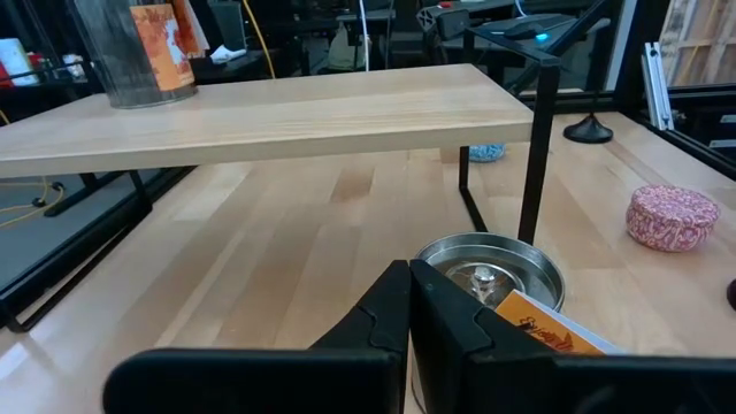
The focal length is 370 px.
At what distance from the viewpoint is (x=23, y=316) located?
32.0 cm

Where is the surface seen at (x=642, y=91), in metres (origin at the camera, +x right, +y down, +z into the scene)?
(0.487, -0.216, 0.661)

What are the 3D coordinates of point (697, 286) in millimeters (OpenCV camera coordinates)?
(264, 61, 298)

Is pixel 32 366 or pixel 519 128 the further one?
pixel 32 366

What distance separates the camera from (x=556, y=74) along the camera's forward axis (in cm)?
19.8

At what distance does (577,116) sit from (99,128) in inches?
28.36

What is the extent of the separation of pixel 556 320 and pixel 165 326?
292mm

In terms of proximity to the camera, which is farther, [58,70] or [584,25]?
[58,70]

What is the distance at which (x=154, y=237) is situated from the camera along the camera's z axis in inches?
16.69

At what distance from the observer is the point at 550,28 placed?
1.181m

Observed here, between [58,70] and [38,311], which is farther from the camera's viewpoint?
[58,70]

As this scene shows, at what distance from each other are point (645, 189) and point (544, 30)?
98.3 cm

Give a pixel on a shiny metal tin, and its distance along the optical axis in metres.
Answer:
[489,270], 0.205 metres

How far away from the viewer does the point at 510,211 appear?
16.45 inches

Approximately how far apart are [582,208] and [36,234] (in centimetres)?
61.3

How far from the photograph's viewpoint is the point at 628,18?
24.73 inches

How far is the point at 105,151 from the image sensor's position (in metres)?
0.230

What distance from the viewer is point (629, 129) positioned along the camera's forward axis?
0.613 metres
